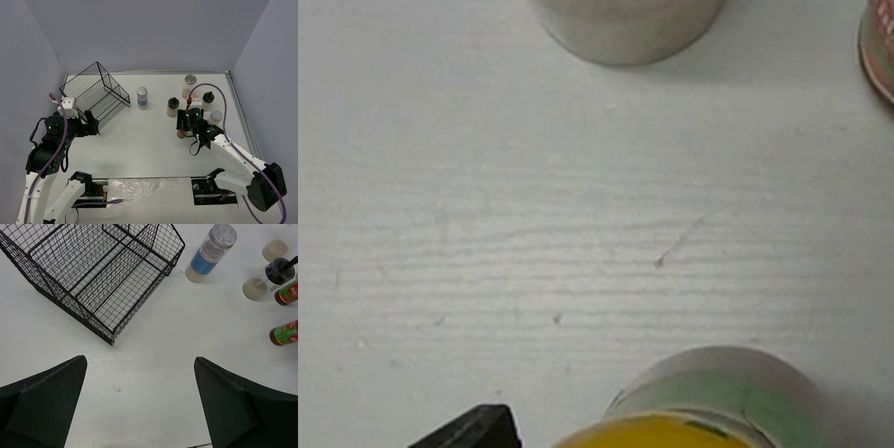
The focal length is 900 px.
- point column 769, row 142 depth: 27.1 cm
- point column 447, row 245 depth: 28.6 cm
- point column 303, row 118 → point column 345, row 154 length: 1.9 cm
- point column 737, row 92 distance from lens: 27.6 cm
